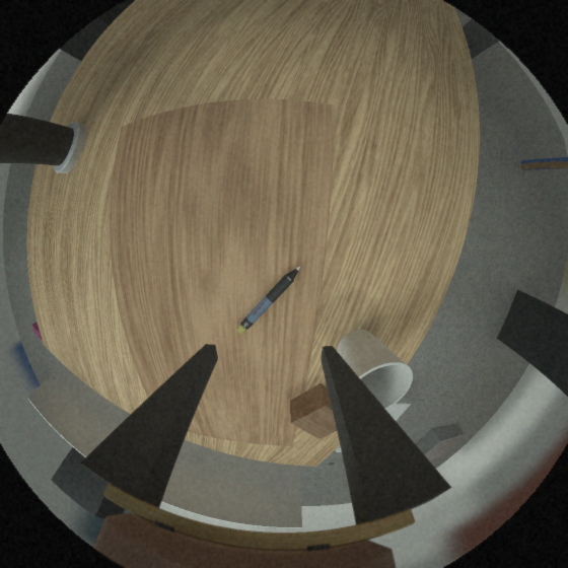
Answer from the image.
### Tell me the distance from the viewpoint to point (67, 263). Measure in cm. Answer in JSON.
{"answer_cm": 20.0}

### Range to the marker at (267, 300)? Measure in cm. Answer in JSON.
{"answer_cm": 20.2}

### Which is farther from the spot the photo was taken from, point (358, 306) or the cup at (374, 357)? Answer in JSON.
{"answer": "point (358, 306)"}

